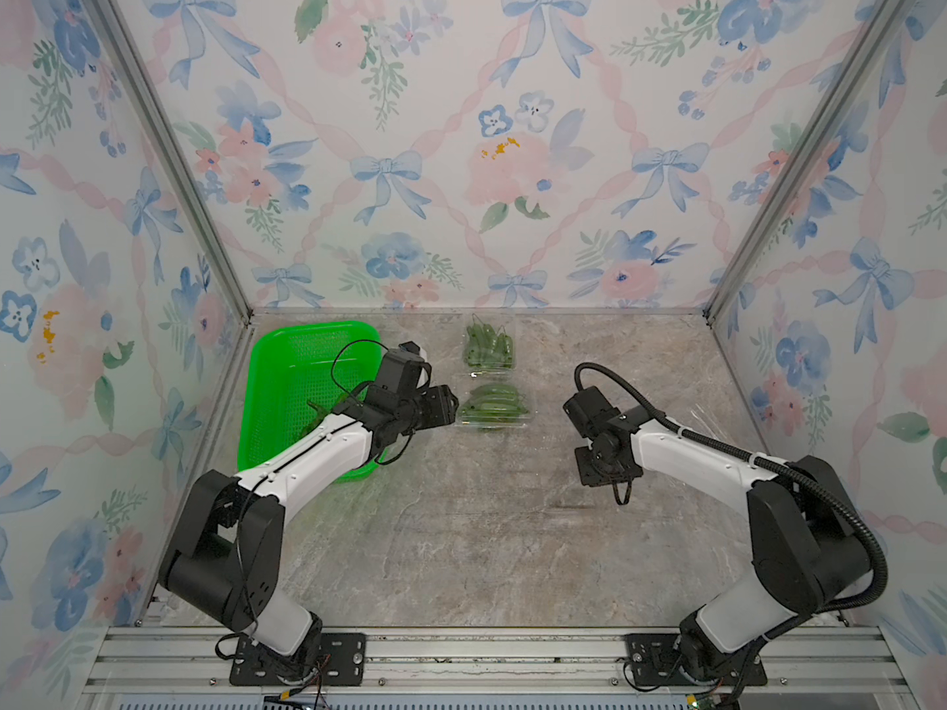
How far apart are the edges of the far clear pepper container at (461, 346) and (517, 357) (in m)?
0.128
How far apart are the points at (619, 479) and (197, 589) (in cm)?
63.2
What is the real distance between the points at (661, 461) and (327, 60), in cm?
81.6
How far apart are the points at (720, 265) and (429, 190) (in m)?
0.709
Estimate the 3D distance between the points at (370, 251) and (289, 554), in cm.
66.0
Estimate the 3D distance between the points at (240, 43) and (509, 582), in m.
1.003
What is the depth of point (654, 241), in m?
1.110
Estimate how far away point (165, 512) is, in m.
0.943
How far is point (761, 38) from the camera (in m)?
0.802
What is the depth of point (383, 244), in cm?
111.6
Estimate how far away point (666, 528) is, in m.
0.895
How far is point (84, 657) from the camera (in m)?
0.752
